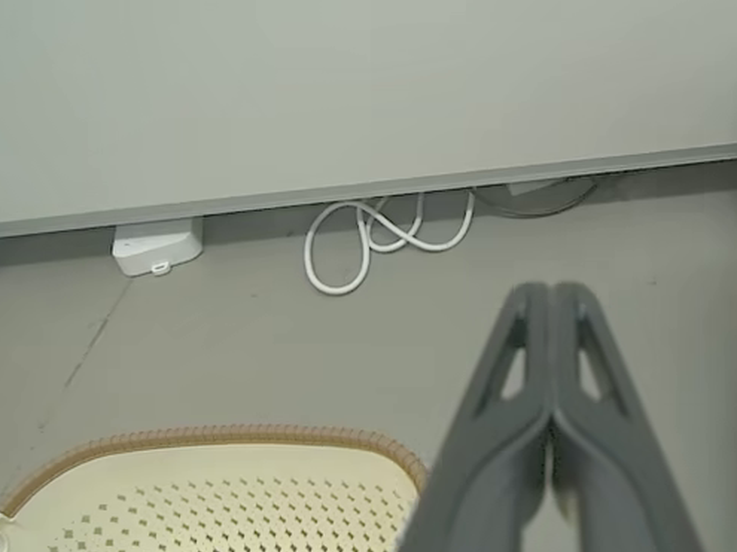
**closer one? pixel (42,540) / pixel (5,464)**
pixel (42,540)

**Please compute the straight-line distance between pixel (271,70) and pixel (681,453). Measure in meters. Digits only.**
0.518

**Where along the depth axis is pixel (271,70), counting from the camera? Measure in meters. Digits only.**
0.740

